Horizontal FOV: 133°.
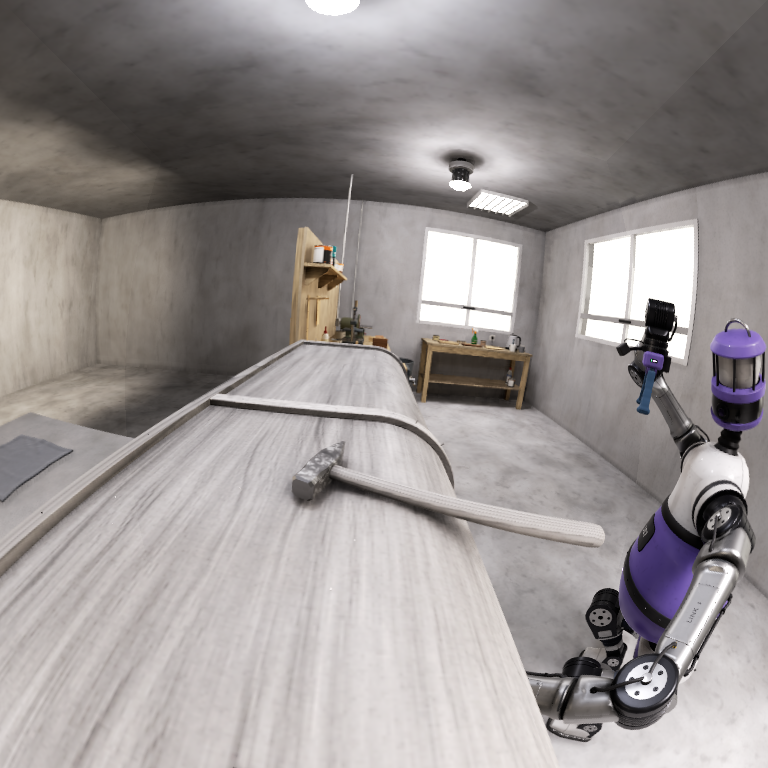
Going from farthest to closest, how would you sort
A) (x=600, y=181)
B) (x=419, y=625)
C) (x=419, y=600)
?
(x=600, y=181) > (x=419, y=600) > (x=419, y=625)

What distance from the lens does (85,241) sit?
363.2 centimetres

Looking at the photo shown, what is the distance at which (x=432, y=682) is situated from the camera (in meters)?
0.134

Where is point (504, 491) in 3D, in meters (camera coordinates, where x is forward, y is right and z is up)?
(2.251, 0.896, -0.799)

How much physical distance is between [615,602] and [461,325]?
13.698 feet

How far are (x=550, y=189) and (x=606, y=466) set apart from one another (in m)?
2.888

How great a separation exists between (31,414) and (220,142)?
2.807m

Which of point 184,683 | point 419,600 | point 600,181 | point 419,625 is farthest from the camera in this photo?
point 600,181

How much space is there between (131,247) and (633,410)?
7.290 meters

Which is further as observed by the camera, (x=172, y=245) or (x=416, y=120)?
(x=172, y=245)

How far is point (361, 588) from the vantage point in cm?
20.7

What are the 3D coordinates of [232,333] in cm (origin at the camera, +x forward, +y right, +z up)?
(454.1, -226.7, 75.6)

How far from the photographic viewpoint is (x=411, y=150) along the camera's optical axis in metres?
2.457

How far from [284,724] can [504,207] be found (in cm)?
436.4

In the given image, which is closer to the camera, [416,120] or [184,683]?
[184,683]

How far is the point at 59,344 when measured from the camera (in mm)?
3485

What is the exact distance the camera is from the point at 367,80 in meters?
1.438

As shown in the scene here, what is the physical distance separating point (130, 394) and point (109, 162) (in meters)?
2.782

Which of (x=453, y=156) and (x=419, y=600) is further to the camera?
(x=453, y=156)

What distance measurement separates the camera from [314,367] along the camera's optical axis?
3.014ft

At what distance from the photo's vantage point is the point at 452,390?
4867 millimetres

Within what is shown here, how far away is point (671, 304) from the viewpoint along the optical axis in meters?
0.514

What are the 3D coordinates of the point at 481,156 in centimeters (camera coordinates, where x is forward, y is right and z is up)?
(236.3, 86.8, 202.6)
